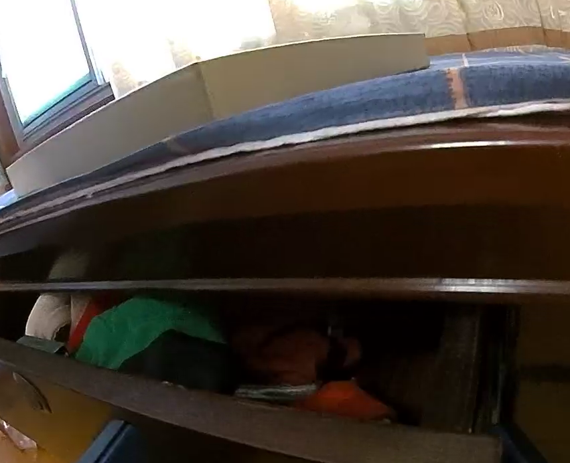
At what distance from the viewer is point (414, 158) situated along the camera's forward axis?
9.2 cm

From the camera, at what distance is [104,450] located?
83 millimetres

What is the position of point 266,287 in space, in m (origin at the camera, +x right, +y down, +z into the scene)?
(-0.006, 0.019, 0.137)

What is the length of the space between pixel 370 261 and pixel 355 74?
0.498 ft

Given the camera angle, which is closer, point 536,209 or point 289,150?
point 536,209

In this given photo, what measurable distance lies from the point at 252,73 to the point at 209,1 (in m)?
0.65

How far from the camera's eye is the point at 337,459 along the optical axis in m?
0.08

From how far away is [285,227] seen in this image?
12.2 cm

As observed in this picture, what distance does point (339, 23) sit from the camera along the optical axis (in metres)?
0.61

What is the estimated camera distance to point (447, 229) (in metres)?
0.10

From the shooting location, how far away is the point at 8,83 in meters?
1.22

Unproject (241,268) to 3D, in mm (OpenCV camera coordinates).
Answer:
(-15, 13, 141)

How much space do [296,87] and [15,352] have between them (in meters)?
0.19

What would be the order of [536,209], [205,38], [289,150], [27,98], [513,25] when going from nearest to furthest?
[536,209] < [289,150] < [513,25] < [205,38] < [27,98]

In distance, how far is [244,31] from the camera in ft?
2.26

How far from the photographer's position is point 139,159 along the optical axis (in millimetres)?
151

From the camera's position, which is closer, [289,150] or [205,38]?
[289,150]

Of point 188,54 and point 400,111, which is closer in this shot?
point 400,111

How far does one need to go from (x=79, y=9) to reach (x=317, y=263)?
3.911ft

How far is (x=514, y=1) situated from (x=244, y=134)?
0.58m

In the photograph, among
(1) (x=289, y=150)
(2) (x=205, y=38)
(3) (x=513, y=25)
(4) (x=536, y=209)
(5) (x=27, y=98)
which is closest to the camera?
(4) (x=536, y=209)

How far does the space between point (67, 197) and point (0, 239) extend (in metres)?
0.08

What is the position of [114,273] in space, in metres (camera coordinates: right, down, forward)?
(-0.079, 0.017, 0.179)
